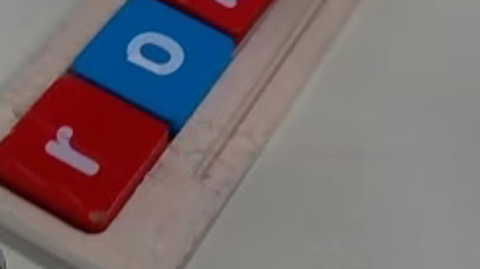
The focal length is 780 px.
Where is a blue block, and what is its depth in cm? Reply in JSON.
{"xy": [152, 55], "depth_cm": 19.0}
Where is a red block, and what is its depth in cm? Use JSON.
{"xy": [77, 154], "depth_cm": 17.4}
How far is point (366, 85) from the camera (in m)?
0.200
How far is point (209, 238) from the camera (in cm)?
17.5
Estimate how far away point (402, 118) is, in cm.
19.6
